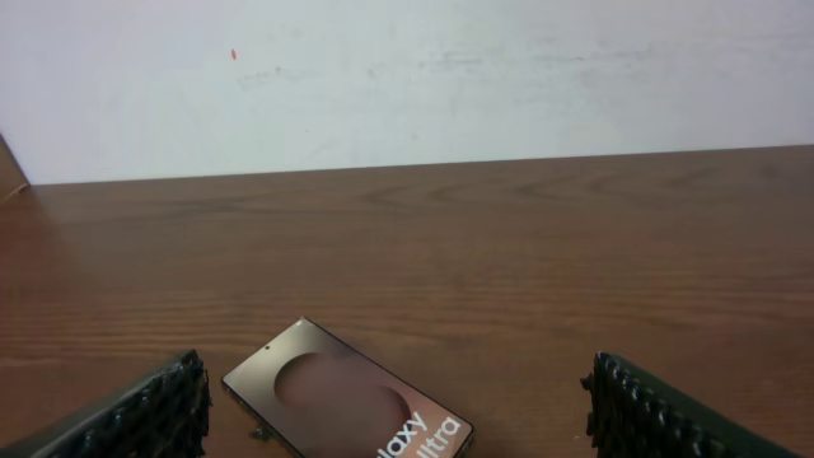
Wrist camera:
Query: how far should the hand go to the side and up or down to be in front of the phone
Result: left: 1.8 in and down: 5.9 in
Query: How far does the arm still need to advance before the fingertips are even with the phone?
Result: approx. 4.7 in
